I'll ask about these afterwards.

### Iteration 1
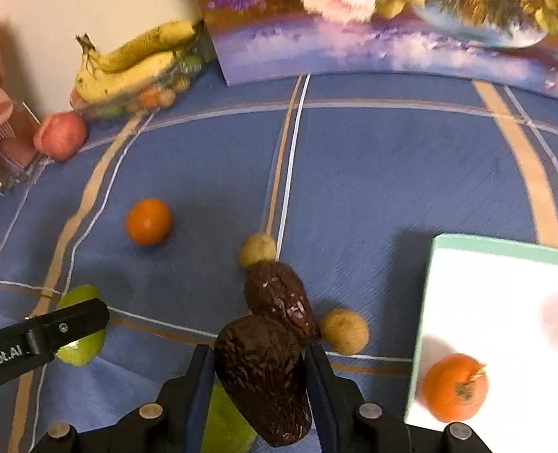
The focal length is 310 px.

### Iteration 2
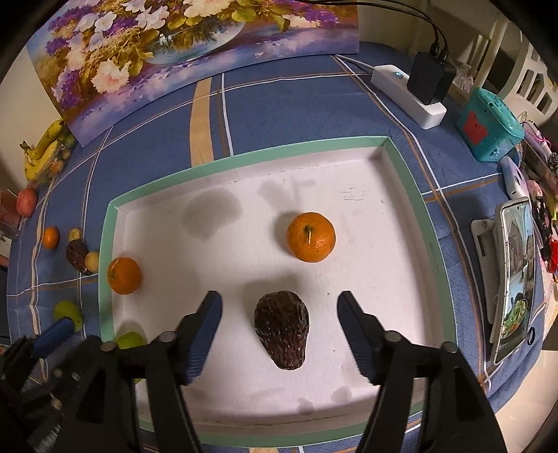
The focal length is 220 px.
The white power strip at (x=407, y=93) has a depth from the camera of 187mm.
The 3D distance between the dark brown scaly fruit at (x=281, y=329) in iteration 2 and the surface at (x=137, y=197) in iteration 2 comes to 185mm.
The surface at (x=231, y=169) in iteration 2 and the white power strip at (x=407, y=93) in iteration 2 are 241mm apart.
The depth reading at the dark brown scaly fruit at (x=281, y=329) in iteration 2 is 122mm.
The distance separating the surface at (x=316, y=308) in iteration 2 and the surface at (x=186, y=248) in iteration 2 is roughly 121mm.
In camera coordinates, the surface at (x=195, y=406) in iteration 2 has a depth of 134mm.
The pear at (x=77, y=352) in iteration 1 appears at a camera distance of 144mm.
